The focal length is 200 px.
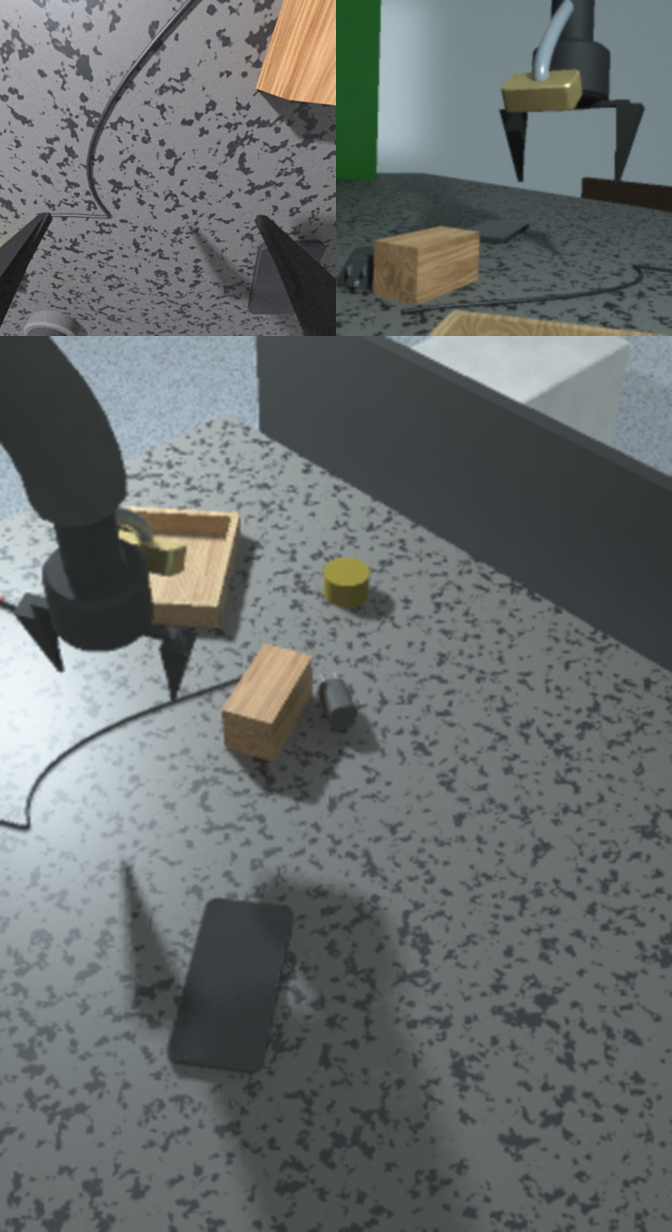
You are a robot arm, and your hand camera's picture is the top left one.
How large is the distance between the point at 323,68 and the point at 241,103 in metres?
0.059

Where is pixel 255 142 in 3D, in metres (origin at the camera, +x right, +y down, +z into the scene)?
(0.078, -0.023, 0.182)

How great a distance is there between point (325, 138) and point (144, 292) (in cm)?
29.7

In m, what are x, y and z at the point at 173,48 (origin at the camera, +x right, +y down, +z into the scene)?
(0.004, -0.087, 0.146)

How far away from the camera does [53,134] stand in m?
0.177

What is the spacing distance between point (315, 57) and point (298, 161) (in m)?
0.107

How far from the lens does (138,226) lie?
232 millimetres

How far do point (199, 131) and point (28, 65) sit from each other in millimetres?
146

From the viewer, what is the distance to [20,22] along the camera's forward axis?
13.7 cm

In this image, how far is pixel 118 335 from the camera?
1.206ft

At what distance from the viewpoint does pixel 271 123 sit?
0.173 metres

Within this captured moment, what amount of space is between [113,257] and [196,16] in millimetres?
270

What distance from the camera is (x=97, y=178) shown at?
200 millimetres

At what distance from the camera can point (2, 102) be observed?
16.3 cm

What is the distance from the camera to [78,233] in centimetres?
23.9

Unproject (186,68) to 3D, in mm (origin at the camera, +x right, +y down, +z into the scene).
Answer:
(13, -75, 153)

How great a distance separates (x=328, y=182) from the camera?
0.202m

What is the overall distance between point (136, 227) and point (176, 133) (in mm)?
123
